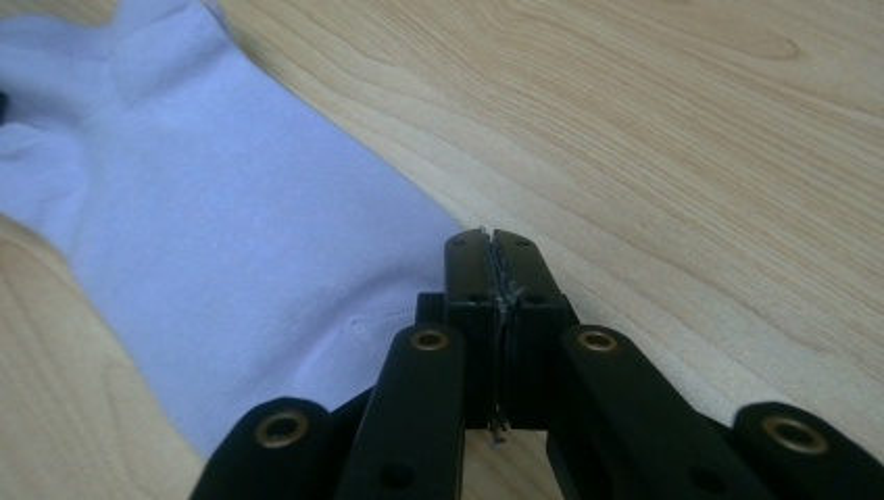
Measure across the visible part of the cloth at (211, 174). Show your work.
Physical span: about 8.3 cm
Endpoints: (98, 307), (284, 90)
Span in the image = sqrt((284 - 98)^2 + (307 - 90)^2) = 286 px
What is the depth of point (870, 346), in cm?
12.2
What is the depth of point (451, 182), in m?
0.14
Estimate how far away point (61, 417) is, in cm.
12.0
